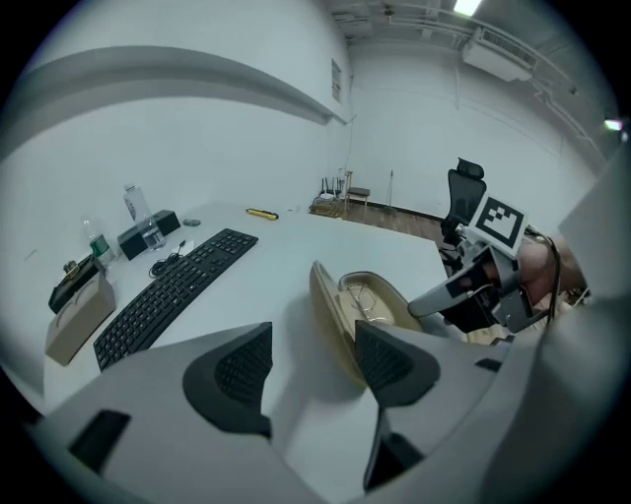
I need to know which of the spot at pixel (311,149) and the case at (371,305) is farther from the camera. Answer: The spot at pixel (311,149)
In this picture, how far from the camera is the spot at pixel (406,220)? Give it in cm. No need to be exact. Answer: 223cm
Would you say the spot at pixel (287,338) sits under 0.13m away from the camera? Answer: No
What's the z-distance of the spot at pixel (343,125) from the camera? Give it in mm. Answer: 1960mm
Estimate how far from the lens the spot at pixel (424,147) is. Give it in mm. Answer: 1730mm
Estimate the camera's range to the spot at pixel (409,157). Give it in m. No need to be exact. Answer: 1.93m
